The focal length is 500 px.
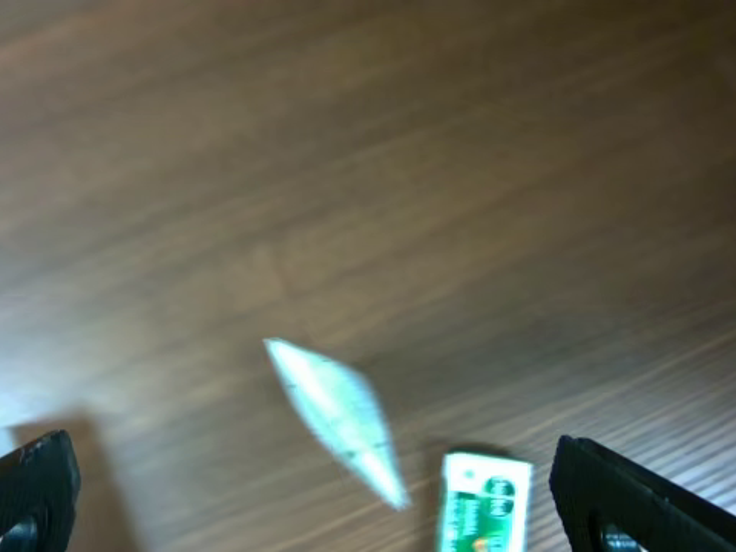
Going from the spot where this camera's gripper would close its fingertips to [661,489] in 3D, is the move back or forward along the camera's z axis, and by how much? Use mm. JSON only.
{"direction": "back", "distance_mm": 21}

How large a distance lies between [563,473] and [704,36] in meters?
0.513

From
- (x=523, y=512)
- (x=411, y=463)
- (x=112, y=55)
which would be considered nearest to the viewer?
(x=523, y=512)

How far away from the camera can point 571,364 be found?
397mm

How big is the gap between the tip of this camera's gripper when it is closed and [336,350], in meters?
0.298

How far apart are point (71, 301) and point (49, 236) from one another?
0.200ft

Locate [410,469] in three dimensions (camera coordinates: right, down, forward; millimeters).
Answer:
(31, 145, 376)

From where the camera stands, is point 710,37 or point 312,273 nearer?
point 312,273

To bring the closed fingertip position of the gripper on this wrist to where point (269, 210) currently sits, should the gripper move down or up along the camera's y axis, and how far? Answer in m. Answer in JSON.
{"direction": "up", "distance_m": 0.089}

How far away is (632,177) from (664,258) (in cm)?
7.2

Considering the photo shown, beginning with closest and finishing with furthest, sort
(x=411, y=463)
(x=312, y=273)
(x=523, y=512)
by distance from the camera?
1. (x=523, y=512)
2. (x=411, y=463)
3. (x=312, y=273)

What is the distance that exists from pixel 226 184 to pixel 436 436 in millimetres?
265

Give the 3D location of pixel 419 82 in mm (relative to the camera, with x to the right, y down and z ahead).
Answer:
(44, -171, 442)

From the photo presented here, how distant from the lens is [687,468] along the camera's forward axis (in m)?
0.385

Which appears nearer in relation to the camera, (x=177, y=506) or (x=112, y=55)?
(x=177, y=506)

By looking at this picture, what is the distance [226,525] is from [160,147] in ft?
1.024

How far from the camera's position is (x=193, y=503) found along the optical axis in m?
0.363

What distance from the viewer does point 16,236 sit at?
0.398m

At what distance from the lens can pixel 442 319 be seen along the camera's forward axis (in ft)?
1.313

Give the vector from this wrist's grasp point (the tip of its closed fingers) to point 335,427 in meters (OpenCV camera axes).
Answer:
(-0.018, 0.081, 0.285)

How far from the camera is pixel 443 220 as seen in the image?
0.417 m

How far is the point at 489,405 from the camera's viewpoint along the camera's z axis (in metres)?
0.388

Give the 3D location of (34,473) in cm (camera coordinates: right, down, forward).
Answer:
(-5.4, 3.2, 7.6)

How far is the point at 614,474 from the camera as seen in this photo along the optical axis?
8.1 centimetres

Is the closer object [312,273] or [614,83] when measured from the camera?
[312,273]

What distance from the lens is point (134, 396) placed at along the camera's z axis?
0.377 m

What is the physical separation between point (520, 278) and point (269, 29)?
1.025ft
